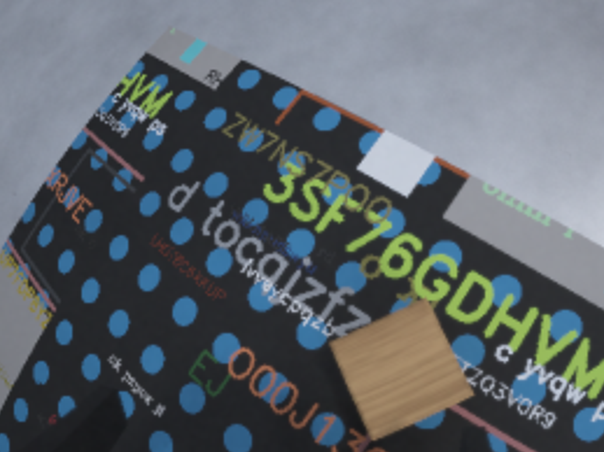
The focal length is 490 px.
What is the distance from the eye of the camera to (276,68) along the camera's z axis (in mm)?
273

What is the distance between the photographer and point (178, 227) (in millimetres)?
254

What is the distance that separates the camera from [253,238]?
0.778ft

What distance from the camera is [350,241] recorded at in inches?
8.68

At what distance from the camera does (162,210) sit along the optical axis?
0.262 meters

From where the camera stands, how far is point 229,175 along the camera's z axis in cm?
25.5

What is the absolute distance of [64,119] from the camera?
0.323m
